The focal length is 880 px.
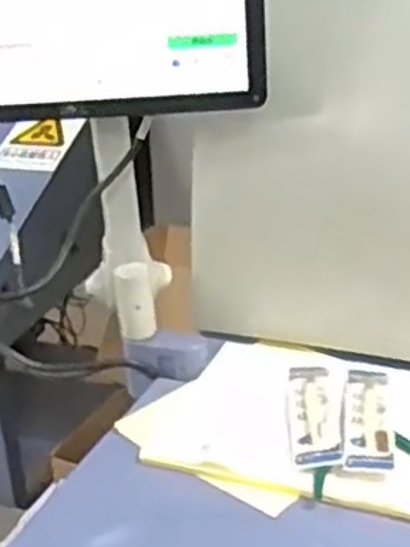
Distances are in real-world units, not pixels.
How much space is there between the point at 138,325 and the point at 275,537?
323 millimetres

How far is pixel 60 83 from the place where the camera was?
837 millimetres

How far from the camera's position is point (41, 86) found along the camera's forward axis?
838 mm

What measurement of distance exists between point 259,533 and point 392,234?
36.4 cm

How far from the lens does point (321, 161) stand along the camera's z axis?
935mm

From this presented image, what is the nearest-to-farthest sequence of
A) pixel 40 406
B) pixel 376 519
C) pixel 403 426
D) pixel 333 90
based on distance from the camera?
pixel 376 519
pixel 403 426
pixel 333 90
pixel 40 406

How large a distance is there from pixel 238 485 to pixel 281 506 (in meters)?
0.046

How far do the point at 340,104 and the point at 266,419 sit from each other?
1.079 ft

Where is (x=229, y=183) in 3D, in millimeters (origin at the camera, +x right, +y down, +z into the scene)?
(27, -99, 966)

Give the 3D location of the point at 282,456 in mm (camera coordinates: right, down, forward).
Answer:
(69, 164, 795)

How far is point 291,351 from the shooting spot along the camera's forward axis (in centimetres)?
97.1

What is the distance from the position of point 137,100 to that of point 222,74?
0.087m

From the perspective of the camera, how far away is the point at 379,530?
0.705 metres

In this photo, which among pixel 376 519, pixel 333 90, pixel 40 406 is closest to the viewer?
pixel 376 519

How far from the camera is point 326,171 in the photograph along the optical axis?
3.076 feet

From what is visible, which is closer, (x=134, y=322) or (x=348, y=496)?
(x=348, y=496)

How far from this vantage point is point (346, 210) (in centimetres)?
94.3

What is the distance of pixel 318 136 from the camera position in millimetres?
927

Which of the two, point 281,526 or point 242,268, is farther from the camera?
point 242,268

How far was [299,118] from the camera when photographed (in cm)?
92.6

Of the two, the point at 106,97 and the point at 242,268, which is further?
the point at 242,268

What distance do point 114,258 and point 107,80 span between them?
8.29 inches

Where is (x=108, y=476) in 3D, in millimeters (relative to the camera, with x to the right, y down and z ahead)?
(-85, 179, 775)
